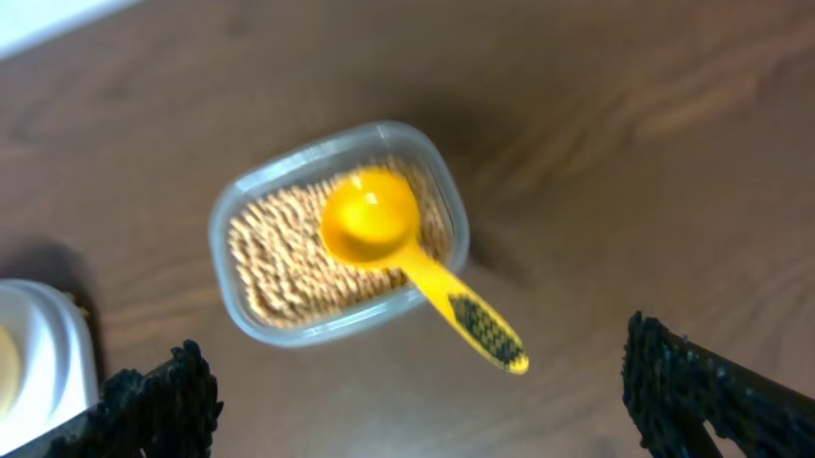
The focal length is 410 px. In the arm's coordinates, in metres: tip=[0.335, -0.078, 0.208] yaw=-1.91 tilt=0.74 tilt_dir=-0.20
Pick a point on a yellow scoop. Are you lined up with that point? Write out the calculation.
Yellow scoop: at (369, 228)
Spot straight below the gripper: (441, 362)
Gap right in the picture ≈ -0.042 m
Gap up in the picture ≈ 0.084 m
Picture right, in the arm's axes = (cos(yaw), sin(yaw)) = (cos(-1.91), sin(-1.91)) = (-0.333, -0.943)
Picture up, in the arm's axes = (-sin(yaw), cos(yaw)) = (0.943, -0.333)
Move = gap right × picture right + gap up × picture up = -0.042 × (-0.333, -0.943) + 0.084 × (0.943, -0.333) = (0.093, 0.012) m
Goal = tip + move = (0.335, -0.078) + (0.093, 0.012) = (0.428, -0.066) m
Length of the move = √(0.093² + 0.012²) = 0.094 m
Lined up (within 0.02 m)? 0.094 ≥ 0.02, so no
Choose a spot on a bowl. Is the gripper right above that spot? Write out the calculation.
Bowl: at (377, 140)
Spot straight below the gripper: (441, 362)
Gap right in the picture ≈ -0.036 m
Gap up in the picture ≈ 0.139 m
Picture right, in the arm's axes = (cos(yaw), sin(yaw)) = (cos(-1.91), sin(-1.91)) = (-0.333, -0.943)
Picture up, in the arm's axes = (-sin(yaw), cos(yaw)) = (0.943, -0.333)
Move = gap right × picture right + gap up × picture up = -0.036 × (-0.333, -0.943) + 0.139 × (0.943, -0.333) = (0.143, -0.012) m
Goal = tip + move = (0.335, -0.078) + (0.143, -0.012) = (0.478, -0.090) m
Length of the move = √(0.143² + (-0.012)²) = 0.144 m
Lined up (within 0.02 m)? 0.144 ≥ 0.02, so no
